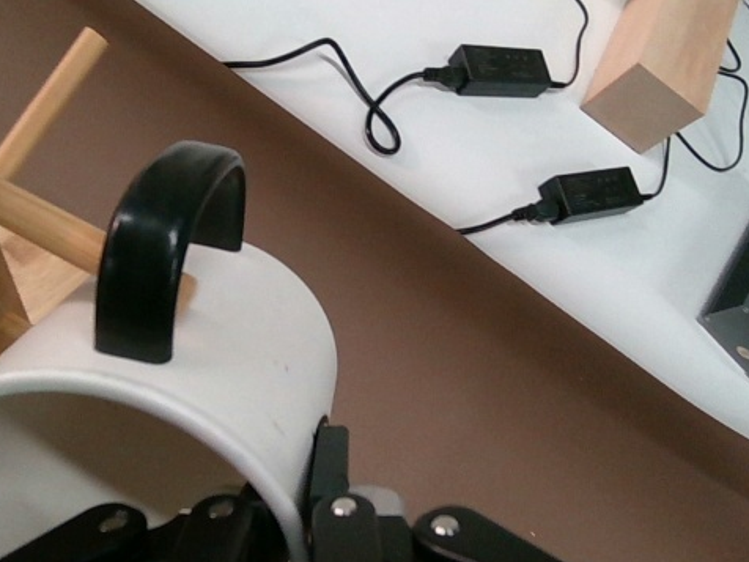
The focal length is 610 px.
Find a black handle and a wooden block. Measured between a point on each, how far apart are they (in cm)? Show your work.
Black handle: at (186, 200), depth ~ 12.4 cm
Wooden block: at (653, 79), depth ~ 64.2 cm
Difference in the image plane ~ 39.0 cm
Depth difference = 64.2 - 12.4 = 51.8 cm
Total distance = sqrt(difference in the image plane**2 + depth difference**2) = sqrt(39.0**2 + 51.8**2) = 64.8 cm
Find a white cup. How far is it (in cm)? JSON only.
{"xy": [66, 428], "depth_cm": 18.1}
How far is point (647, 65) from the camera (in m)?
0.639
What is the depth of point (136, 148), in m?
0.486
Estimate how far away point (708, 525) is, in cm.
55.7
